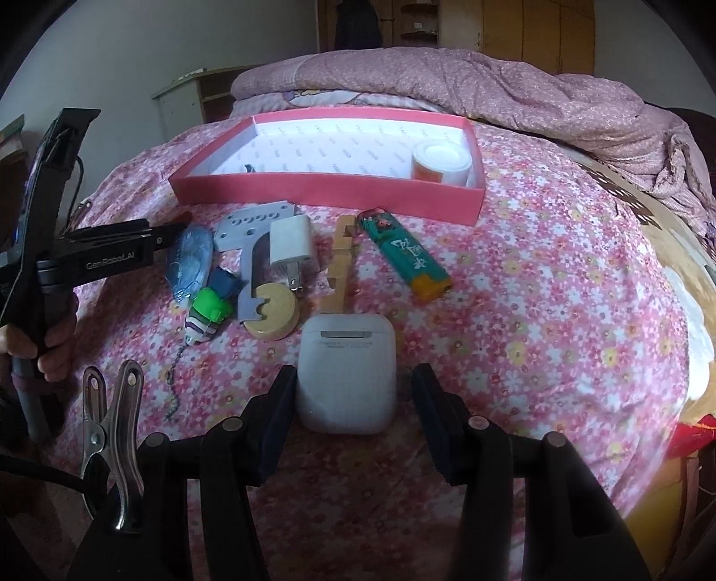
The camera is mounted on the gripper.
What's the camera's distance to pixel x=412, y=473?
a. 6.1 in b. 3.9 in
b.
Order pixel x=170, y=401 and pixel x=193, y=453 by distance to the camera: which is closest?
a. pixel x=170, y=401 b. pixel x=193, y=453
b.
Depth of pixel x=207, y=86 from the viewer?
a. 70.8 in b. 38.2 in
b.
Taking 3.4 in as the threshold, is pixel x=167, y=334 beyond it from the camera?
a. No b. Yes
b.
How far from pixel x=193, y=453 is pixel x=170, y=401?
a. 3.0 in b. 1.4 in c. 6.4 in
a.
